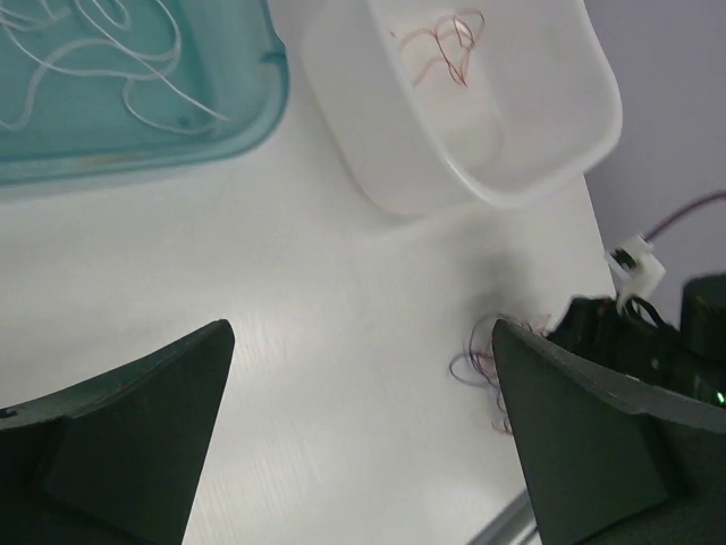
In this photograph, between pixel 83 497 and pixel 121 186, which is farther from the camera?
pixel 121 186

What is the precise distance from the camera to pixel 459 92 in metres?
0.581

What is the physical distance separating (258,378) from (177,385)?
288mm

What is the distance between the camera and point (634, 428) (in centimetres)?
7.1

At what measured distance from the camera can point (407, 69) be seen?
0.532 meters

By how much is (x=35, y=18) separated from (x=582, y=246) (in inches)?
28.26

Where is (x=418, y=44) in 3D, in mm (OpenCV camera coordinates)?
(65, -288, 544)

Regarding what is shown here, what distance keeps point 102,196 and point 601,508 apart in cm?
36.8

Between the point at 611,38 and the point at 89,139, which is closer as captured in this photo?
the point at 89,139

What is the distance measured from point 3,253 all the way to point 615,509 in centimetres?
36.8

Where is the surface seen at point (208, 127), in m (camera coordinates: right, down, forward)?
(-0.138, -0.133, 0.389)

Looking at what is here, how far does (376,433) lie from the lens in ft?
1.458

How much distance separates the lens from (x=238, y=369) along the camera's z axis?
377 millimetres

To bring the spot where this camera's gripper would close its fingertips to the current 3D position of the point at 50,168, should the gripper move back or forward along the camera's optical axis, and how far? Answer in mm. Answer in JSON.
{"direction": "forward", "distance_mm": 107}

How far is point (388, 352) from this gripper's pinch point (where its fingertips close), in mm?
324

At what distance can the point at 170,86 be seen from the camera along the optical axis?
37.2 cm

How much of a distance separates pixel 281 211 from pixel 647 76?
0.650 meters

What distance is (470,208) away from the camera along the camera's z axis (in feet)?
1.870

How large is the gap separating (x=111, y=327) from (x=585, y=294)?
2.129ft

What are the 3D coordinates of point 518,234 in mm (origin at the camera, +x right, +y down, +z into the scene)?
(214, -63, 620)

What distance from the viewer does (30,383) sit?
0.974 ft

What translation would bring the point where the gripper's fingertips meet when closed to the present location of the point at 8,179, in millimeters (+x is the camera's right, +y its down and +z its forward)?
(-196, -72, 94)

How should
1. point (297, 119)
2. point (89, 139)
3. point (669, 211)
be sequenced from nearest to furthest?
1. point (89, 139)
2. point (297, 119)
3. point (669, 211)

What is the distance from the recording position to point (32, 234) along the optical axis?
1.012 ft

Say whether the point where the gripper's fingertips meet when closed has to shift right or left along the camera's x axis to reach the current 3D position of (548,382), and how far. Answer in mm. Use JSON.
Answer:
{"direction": "right", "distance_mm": 45}

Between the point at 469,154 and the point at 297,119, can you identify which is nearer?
the point at 297,119

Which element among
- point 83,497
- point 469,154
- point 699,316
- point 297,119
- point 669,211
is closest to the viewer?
point 83,497
